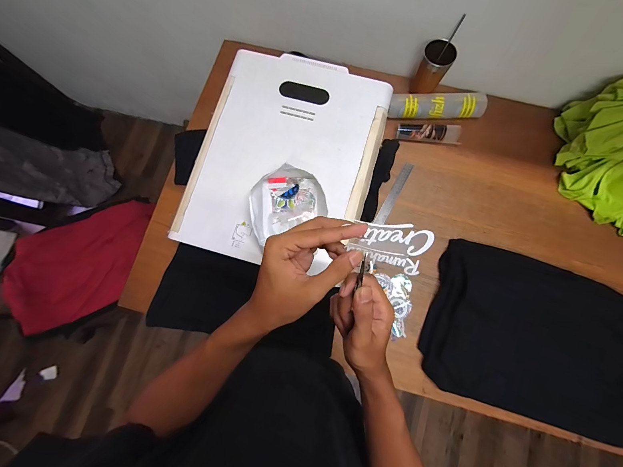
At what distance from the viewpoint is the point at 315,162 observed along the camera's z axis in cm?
60.9

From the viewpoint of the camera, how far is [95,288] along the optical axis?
0.915 meters

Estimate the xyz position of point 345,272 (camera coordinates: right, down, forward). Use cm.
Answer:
(3.4, 3.9, 25.9)

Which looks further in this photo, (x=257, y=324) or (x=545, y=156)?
(x=545, y=156)

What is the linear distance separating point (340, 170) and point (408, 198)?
0.265 metres

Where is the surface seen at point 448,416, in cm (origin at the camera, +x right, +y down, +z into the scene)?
(71.5, 95.2, 136.0)

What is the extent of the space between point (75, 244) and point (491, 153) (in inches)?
54.85

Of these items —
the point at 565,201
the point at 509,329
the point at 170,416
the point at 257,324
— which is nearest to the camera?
the point at 257,324

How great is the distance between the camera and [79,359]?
57.94 inches

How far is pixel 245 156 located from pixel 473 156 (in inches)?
25.67

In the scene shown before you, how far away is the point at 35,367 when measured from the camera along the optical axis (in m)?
1.441

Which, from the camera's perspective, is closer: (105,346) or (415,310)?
(415,310)

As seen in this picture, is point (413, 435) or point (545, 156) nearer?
point (545, 156)

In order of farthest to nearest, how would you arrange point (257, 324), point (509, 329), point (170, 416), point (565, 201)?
point (565, 201) > point (509, 329) > point (170, 416) > point (257, 324)

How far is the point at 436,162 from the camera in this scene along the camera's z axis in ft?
2.498

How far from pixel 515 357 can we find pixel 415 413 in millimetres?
938

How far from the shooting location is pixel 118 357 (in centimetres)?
145.3

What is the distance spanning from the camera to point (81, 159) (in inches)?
63.47

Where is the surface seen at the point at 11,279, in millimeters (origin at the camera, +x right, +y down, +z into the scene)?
(-983, 151, 860)

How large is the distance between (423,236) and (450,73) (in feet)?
3.543

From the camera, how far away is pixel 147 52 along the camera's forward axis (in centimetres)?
142.6

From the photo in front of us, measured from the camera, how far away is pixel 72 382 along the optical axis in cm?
146.7

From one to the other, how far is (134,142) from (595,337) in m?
2.359
